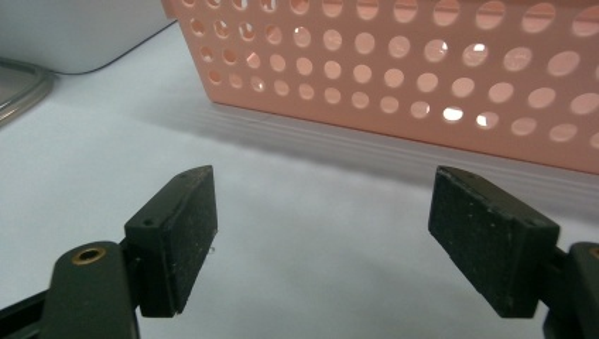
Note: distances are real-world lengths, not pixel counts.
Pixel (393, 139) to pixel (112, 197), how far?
0.153m
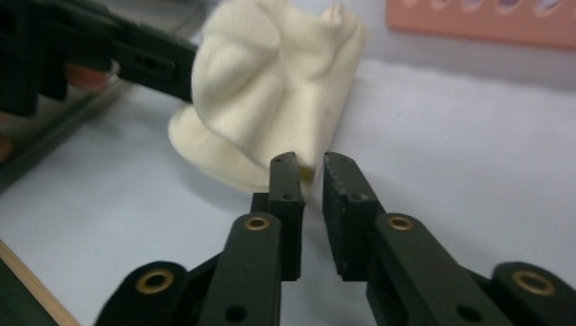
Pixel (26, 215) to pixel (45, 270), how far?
0.040m
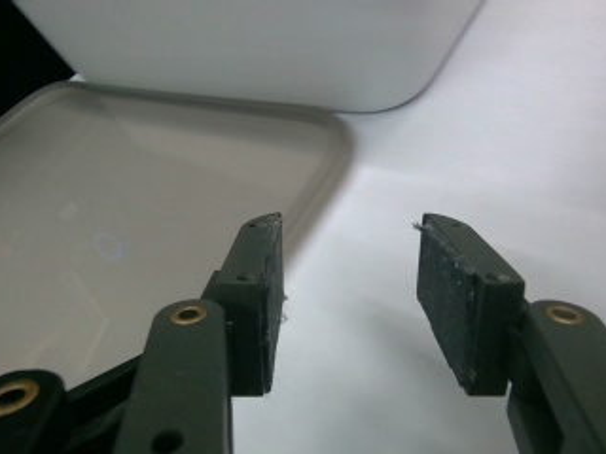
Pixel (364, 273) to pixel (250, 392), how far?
0.076m
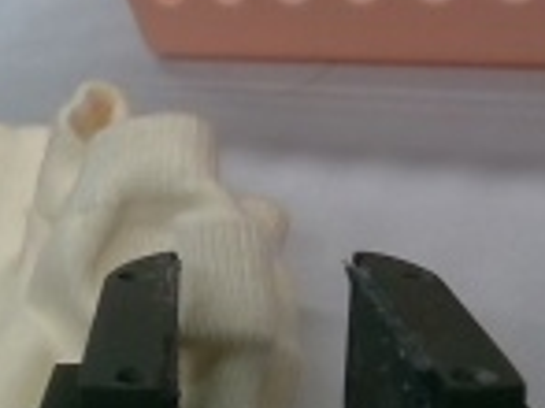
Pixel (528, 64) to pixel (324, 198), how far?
0.050m
